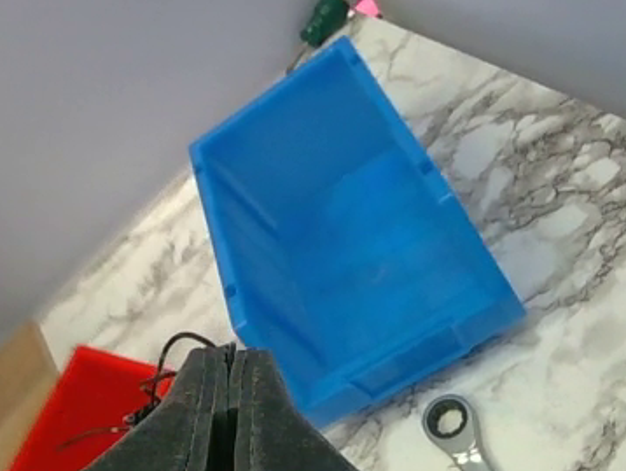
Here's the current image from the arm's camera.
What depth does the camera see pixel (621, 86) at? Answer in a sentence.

Seen from the camera, pixel (621, 86) lies at a depth of 20.4 in.

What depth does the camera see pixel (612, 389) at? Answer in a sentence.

Seen from the camera, pixel (612, 389) lies at a depth of 15.6 in.

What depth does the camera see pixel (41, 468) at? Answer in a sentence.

Seen from the camera, pixel (41, 468) lies at a depth of 19.9 in.

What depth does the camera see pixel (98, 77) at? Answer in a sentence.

Seen from the camera, pixel (98, 77) lies at a depth of 26.5 in.

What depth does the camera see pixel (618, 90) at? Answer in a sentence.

Seen from the camera, pixel (618, 90) lies at a depth of 20.6 in.

